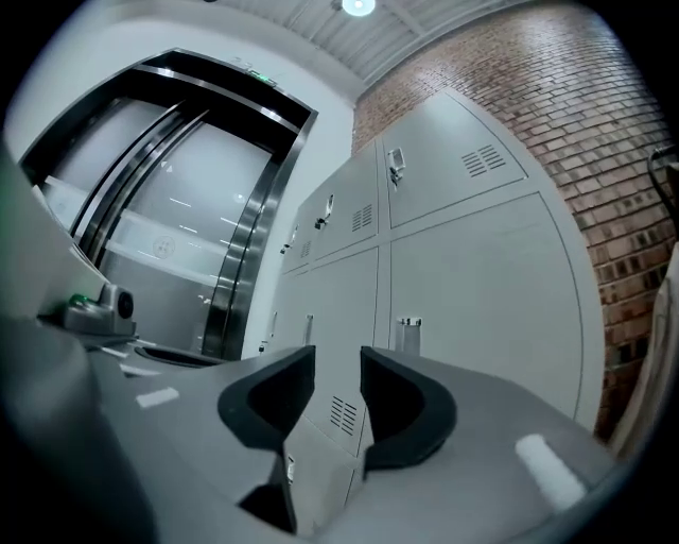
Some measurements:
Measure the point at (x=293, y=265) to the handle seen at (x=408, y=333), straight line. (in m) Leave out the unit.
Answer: 0.543
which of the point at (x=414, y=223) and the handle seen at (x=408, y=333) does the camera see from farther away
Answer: point at (x=414, y=223)
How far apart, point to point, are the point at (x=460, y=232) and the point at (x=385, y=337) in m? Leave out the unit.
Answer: 0.203
